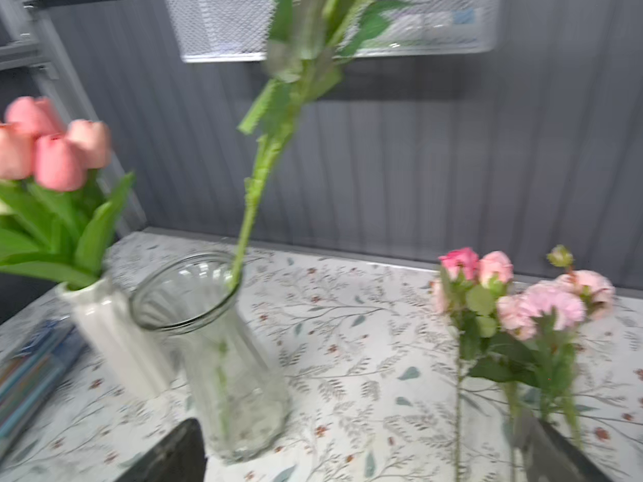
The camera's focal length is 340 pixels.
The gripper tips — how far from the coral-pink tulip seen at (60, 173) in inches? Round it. about 14 inches
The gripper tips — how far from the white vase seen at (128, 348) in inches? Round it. about 17 inches
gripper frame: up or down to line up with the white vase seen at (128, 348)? down
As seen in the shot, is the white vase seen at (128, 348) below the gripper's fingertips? no
